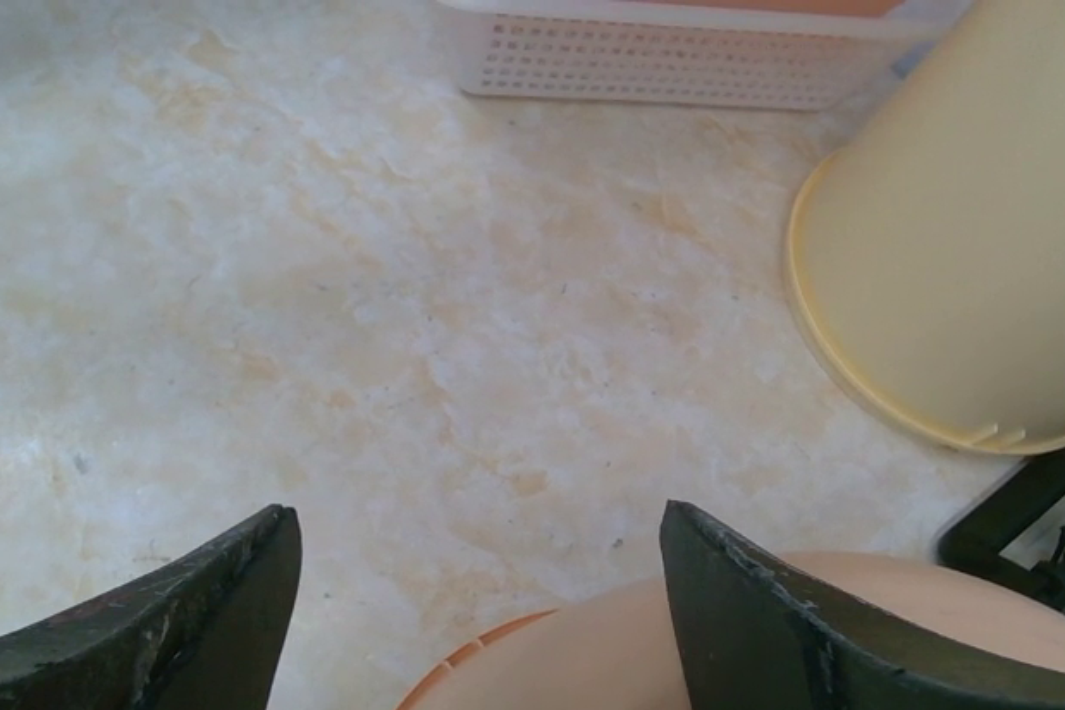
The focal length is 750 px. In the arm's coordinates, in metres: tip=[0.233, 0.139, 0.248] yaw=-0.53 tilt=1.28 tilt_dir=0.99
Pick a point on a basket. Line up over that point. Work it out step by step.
Basket: pixel (582, 50)
Where the gripper would land: (407, 648)
Gap right in the image: about 0.085 m
Gap up in the image: about 0.351 m
Image right, in the arm's axes = (cos(yaw), sin(yaw)) = (cos(-0.53), sin(-0.53)) = (0.863, -0.506)
Image up, in the arm's axes = (-sin(yaw), cos(yaw)) = (0.506, 0.863)
Move = gap right * image right + gap up * image up = 0.085 * (0.863, -0.506) + 0.351 * (0.506, 0.863) = (0.251, 0.260) m
Target = tip + move = (0.233, 0.139) + (0.251, 0.260) = (0.484, 0.399) m
Length of the move = sqrt(0.251^2 + 0.260^2) = 0.361 m
Lined up already (within 0.02 m)? 0.361 >= 0.02, so no
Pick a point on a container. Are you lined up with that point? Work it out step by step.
Container: pixel (1007, 239)
Where the gripper would land: (407, 648)
Gap right in the image: about 0.255 m
Gap up in the image: about 0.169 m
Image right, in the arm's axes = (cos(yaw), sin(yaw)) = (cos(-0.53), sin(-0.53)) = (0.863, -0.506)
Image up, in the arm's axes = (-sin(yaw), cos(yaw)) = (0.506, 0.863)
Move = gap right * image right + gap up * image up = 0.255 * (0.863, -0.506) + 0.169 * (0.506, 0.863) = (0.306, 0.017) m
Target = tip + move = (0.233, 0.139) + (0.306, 0.017) = (0.539, 0.156) m
Length of the move = sqrt(0.306^2 + 0.017^2) = 0.306 m
Lined up (within 0.02 m)? 0.306 >= 0.02, so no
